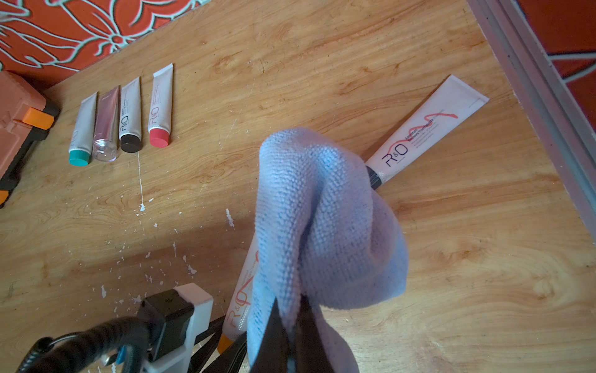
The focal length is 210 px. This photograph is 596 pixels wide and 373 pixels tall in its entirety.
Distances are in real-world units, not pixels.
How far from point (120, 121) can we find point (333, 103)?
39.1 centimetres

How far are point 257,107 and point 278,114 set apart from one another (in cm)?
3.9

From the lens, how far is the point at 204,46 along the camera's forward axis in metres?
0.389

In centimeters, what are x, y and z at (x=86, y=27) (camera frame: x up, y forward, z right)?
(32.6, 43.5, -46.7)

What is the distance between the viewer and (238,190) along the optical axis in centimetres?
30.9

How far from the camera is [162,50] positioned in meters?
0.420

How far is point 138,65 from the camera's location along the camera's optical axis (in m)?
0.431

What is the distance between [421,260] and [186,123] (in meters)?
0.400

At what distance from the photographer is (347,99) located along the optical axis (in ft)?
0.959

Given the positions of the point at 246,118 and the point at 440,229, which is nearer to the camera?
the point at 440,229

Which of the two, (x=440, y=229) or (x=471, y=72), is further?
(x=471, y=72)

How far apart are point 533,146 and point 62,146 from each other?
0.809 metres

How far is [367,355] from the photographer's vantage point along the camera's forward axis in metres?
0.229

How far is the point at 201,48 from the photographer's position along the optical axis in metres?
0.390

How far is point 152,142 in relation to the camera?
345 mm

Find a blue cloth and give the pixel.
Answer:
(322, 209)

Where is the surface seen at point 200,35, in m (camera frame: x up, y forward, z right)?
(0.276, 0.398, -0.192)
